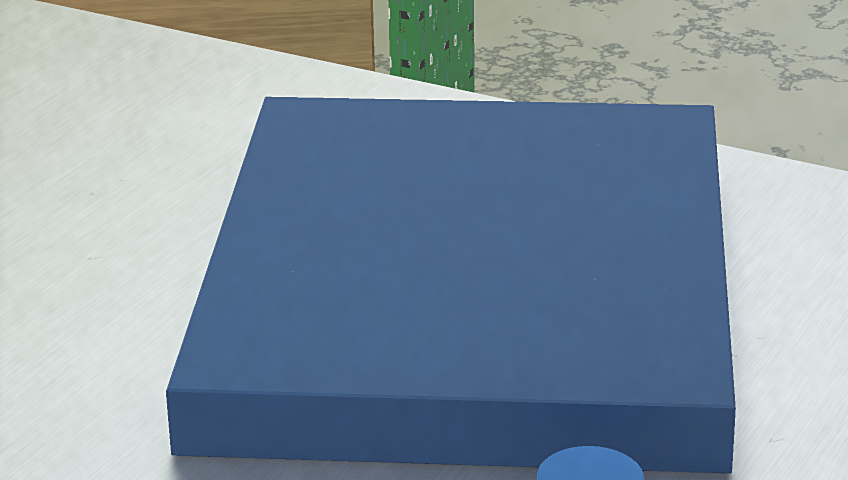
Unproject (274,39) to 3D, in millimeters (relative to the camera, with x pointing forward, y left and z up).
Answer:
(2653, 175, 235)

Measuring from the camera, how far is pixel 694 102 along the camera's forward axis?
3045 millimetres

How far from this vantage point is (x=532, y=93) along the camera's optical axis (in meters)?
3.08

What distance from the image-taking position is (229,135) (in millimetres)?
1048

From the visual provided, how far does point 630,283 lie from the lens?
863 mm

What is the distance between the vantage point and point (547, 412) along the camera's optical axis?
0.79 meters

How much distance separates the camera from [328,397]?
2.619ft

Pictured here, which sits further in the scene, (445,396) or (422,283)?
(422,283)

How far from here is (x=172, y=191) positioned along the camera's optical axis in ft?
3.28

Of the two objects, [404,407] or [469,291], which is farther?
[469,291]

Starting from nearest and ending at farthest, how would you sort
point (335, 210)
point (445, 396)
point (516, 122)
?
point (445, 396), point (335, 210), point (516, 122)

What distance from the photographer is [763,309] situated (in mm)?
901

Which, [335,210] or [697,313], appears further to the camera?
[335,210]

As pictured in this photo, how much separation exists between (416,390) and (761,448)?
0.416ft

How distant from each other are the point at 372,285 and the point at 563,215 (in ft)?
0.31

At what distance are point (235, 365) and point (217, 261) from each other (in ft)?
0.26

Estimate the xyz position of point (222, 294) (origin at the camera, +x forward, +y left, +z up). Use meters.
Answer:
(0.861, 0.077, -0.021)

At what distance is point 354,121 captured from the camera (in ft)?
3.26

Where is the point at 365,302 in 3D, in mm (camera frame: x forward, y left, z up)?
(854, 22, -24)

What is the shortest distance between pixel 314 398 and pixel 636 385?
114 mm

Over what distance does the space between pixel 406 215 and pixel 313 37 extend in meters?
1.76

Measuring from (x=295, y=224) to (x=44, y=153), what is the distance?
17.8 centimetres

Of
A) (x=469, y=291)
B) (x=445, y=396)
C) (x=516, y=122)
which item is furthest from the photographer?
(x=516, y=122)
